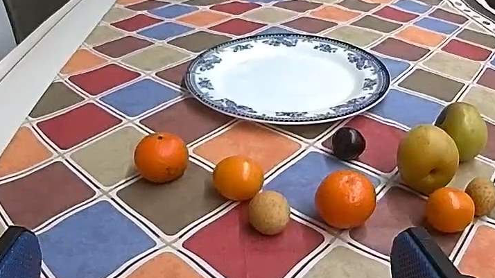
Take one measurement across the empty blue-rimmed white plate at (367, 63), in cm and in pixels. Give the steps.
Actual span ≈ 21.7 cm
Edge pixels: (185, 79), (389, 79)
Apparent span = 389 - 185 = 204 px
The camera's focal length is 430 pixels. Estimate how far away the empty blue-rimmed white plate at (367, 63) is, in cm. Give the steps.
Distance from the camera = focal length × actual span / apparent span = 430 × 21.7 / 204 = 45.7 cm
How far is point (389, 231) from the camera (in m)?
0.258
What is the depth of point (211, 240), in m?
0.266
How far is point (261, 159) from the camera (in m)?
0.339
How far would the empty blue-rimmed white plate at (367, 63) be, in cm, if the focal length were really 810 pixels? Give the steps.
Distance from the camera = focal length × actual span / apparent span = 810 × 21.7 / 204 = 86.2 cm
